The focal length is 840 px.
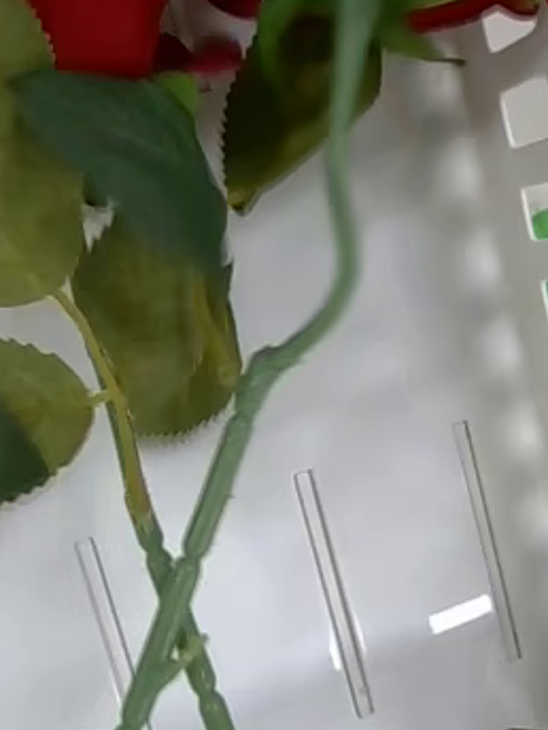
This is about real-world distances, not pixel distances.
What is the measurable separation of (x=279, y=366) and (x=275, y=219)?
3.9 cm

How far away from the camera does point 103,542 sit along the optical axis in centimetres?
21.9

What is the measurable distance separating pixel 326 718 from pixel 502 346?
115 mm

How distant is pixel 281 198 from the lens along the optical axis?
0.719 feet

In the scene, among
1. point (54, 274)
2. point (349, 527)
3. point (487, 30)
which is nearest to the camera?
point (54, 274)

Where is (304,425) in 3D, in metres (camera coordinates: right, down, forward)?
(0.008, 0.016, 0.226)

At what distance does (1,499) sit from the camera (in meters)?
0.158

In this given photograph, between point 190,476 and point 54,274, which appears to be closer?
point 54,274

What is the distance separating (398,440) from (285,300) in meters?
0.050

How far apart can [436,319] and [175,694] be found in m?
0.124

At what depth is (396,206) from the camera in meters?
0.225

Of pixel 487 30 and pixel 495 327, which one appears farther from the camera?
pixel 495 327

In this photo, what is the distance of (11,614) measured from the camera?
0.710 feet

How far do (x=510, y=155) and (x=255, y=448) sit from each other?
0.334 feet

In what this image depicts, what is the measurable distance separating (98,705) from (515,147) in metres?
0.182

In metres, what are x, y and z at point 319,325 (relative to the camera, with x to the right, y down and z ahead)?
(0.012, -0.011, 0.223)

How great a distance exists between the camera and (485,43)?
0.210 metres

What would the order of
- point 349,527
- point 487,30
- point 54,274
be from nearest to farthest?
point 54,274
point 487,30
point 349,527

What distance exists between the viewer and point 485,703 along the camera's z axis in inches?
9.52

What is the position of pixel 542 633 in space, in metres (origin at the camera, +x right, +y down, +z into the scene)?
(0.078, 0.078, 0.242)

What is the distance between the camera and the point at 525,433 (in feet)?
0.772

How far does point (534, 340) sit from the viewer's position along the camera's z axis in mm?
227

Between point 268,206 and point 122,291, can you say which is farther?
point 268,206
